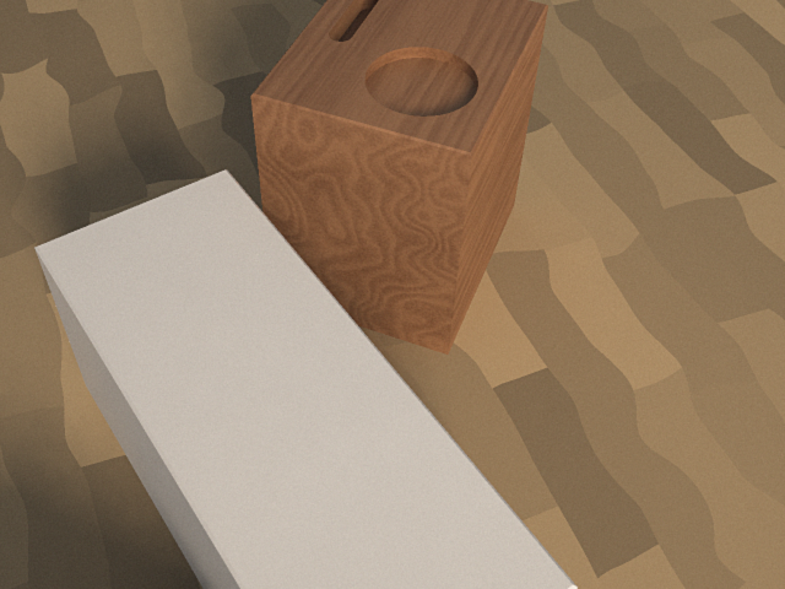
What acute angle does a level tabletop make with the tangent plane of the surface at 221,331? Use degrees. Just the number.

0

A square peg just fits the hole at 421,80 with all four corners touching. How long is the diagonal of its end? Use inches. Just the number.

1

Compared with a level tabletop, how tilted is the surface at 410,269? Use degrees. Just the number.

90

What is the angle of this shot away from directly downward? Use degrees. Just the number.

41

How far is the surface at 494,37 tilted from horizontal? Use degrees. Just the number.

0

